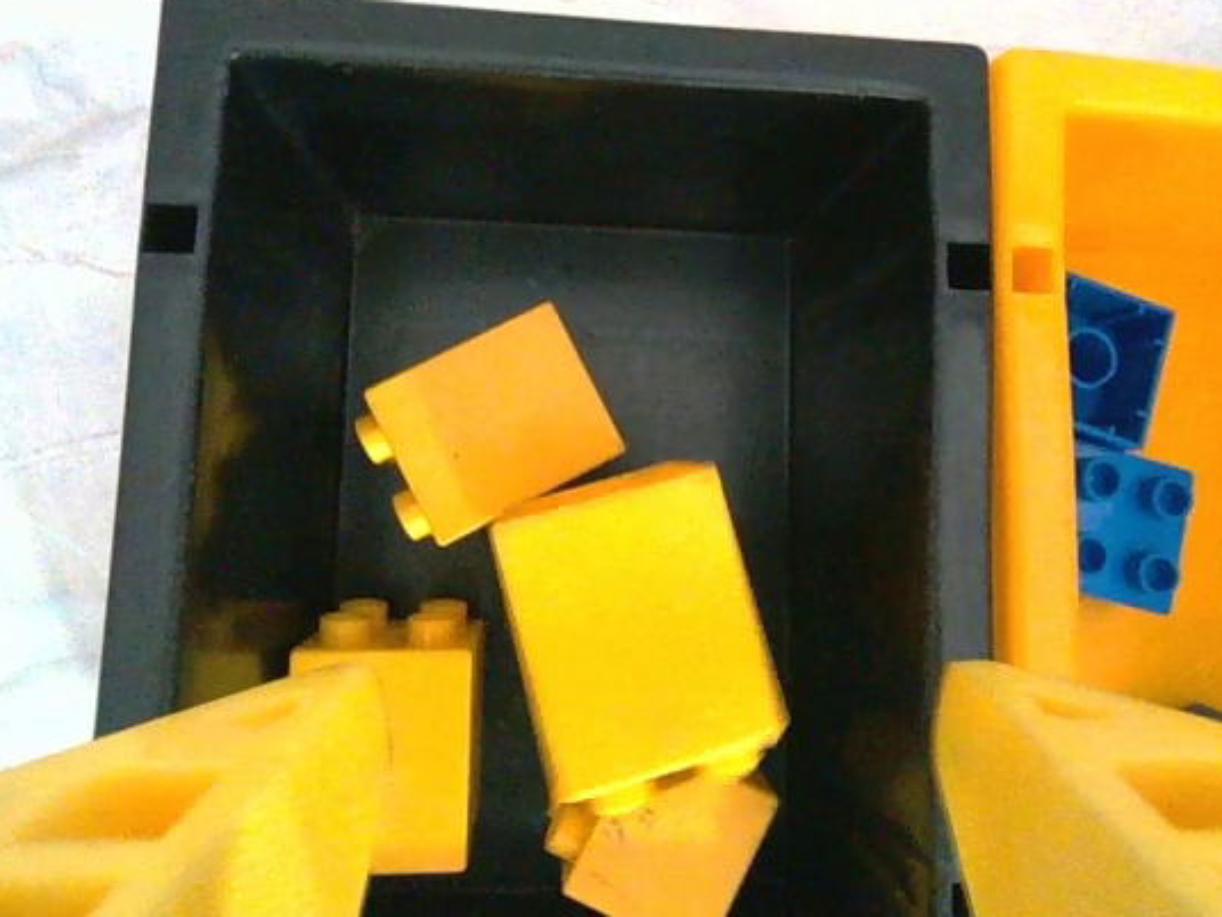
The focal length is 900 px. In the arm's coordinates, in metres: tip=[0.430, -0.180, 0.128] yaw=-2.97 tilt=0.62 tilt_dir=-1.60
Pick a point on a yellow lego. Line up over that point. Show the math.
Yellow lego: at (498, 420)
Going straight down, the gripper lands at: (613, 639)
Error right in the picture ~ -0.019 m
Error up in the picture ~ 0.037 m
Picture right, in the arm's axes = (cos(yaw), sin(yaw)) = (cos(-2.97), sin(-2.97)) = (-0.985, -0.171)
Picture up, in the arm's axes = (-sin(yaw), cos(yaw)) = (0.171, -0.985)
Move = error right * picture right + error up * picture up = -0.019 * (-0.985, -0.171) + 0.037 * (0.171, -0.985) = (0.025, -0.033) m
Target = tip + move = (0.430, -0.180) + (0.025, -0.033) = (0.455, -0.213) m
Length of the move = sqrt(0.025**2 + (-0.033)**2) = 0.041 m
Lined up to begin with (within 0.02 m)? 0.041 >= 0.02, so no
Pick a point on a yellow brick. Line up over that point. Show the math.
Yellow brick: at (630, 603)
Going straight down, the gripper lands at: (613, 639)
Error right in the picture ~ 0.003 m
Error up in the picture ~ 0.006 m
Picture right, in the arm's axes = (cos(yaw), sin(yaw)) = (cos(-2.97), sin(-2.97)) = (-0.985, -0.171)
Picture up, in the arm's axes = (-sin(yaw), cos(yaw)) = (0.171, -0.985)
Move = error right * picture right + error up * picture up = 0.003 * (-0.985, -0.171) + 0.006 * (0.171, -0.985) = (-0.002, -0.006) m
Target = tip + move = (0.430, -0.180) + (-0.002, -0.006) = (0.428, -0.186) m
Length of the move = sqrt((-0.002)**2 + (-0.006)**2) = 0.006 m
Lined up to begin with (within 0.02 m)? 0.006 < 0.02, so yes
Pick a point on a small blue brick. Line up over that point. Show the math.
Small blue brick: at (1136, 500)
Going straight down, the gripper lands at: (613, 639)
Error right in the picture ~ 0.113 m
Error up in the picture ~ 0.022 m
Picture right, in the arm's axes = (cos(yaw), sin(yaw)) = (cos(-2.97), sin(-2.97)) = (-0.985, -0.171)
Picture up, in the arm's axes = (-sin(yaw), cos(yaw)) = (0.171, -0.985)
Move = error right * picture right + error up * picture up = 0.113 * (-0.985, -0.171) + 0.022 * (0.171, -0.985) = (-0.108, -0.041) m
Target = tip + move = (0.430, -0.180) + (-0.108, -0.041) = (0.322, -0.221) m
Length of the move = sqrt((-0.108)**2 + (-0.041)**2) = 0.116 m
Lined up to begin with (within 0.02 m)? 0.116 >= 0.02, so no
